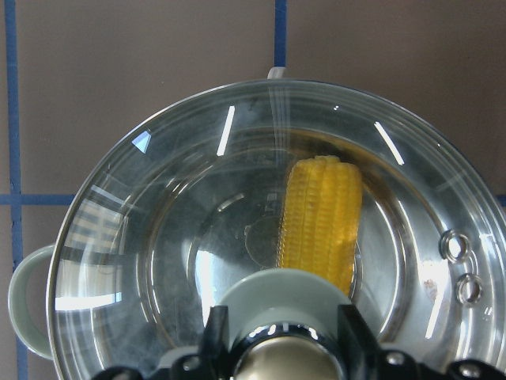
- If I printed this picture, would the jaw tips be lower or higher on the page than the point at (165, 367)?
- higher
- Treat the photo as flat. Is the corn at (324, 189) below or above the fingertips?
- above
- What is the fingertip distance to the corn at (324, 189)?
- approx. 3.7 inches
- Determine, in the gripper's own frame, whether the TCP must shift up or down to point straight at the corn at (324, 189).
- up
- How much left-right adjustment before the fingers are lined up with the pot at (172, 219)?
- 2.7 inches left
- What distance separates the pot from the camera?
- approx. 9.6 inches
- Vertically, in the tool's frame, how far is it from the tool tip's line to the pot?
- 1.2 inches up
